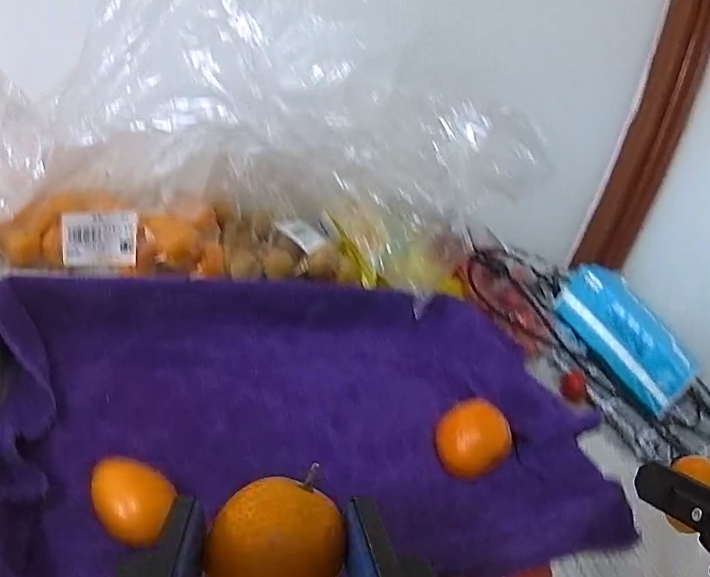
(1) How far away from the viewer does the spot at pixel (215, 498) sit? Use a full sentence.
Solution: Relative to the camera, the spot at pixel (215, 498) sits at a depth of 221 millimeters.
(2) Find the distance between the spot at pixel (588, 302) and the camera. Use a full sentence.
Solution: The distance from the camera to the spot at pixel (588, 302) is 484 millimeters.
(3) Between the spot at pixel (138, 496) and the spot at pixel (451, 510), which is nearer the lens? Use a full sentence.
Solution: In the comparison between the spot at pixel (451, 510) and the spot at pixel (138, 496), the closer to the camera is the spot at pixel (138, 496).
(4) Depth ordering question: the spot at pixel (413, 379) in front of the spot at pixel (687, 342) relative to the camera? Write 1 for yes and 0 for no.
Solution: 1
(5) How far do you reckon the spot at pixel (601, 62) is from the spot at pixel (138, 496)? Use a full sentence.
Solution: A straight line from the spot at pixel (601, 62) to the spot at pixel (138, 496) would be 695 millimeters long.
